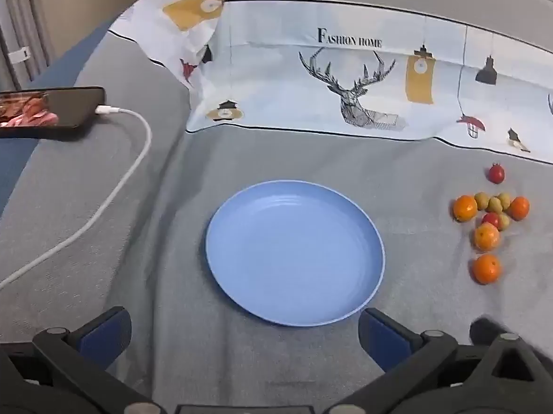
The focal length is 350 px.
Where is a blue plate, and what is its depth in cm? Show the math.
Location: (291, 249)
Edges: (206, 253), (384, 253)
Span in the image = 384 - 206 = 178 px
Real span ≈ 19.6 cm
Distance = focal length * real span / span in the image = 350 * 19.6 / 178 = 38.5 cm
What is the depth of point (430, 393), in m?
0.06
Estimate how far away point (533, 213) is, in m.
0.44
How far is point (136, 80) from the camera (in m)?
0.38
